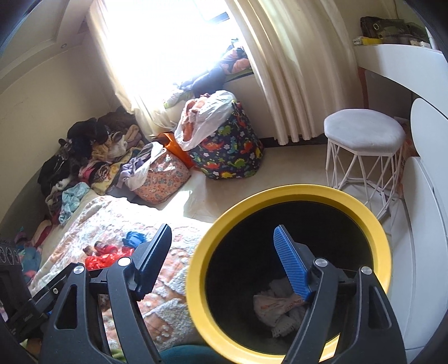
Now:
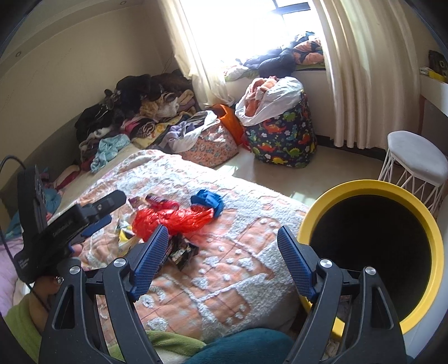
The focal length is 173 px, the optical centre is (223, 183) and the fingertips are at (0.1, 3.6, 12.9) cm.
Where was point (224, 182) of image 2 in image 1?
[149, 220]
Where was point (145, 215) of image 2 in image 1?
[88, 262]
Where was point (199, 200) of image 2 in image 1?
[126, 242]
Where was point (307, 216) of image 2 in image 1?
[201, 242]
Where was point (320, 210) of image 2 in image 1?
[218, 232]
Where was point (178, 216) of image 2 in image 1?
[111, 258]
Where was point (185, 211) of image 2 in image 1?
[116, 253]
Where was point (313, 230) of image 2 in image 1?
[211, 254]
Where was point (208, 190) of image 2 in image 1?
[134, 231]
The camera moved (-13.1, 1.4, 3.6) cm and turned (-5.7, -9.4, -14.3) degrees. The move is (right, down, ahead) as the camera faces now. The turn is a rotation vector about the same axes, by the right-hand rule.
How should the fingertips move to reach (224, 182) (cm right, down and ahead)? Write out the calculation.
In image 1: (149, 220)
Lens distortion: too large to triangulate
Depth ≈ 38.5 cm
Right of the camera ≈ 0.4 cm
Down from the camera ≈ -0.3 cm
Offset = (right, down, depth) - fingertips = (0.4, -0.3, 38.5) - (0.1, 3.6, 12.9) = (0.3, -3.9, 25.6) cm
Between the fingers? no
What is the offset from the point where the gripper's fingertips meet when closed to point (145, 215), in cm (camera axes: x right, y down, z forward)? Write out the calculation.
In image 1: (88, 262)
Lens distortion: too large to triangulate
Depth ≈ 26.6 cm
Right of the camera ≈ -13.1 cm
Down from the camera ≈ 5.3 cm
Offset = (right, down, depth) - fingertips = (-13.1, 5.3, 26.6) - (0.1, 3.6, 12.9) = (-13.2, 1.7, 13.7) cm
Between the fingers? no
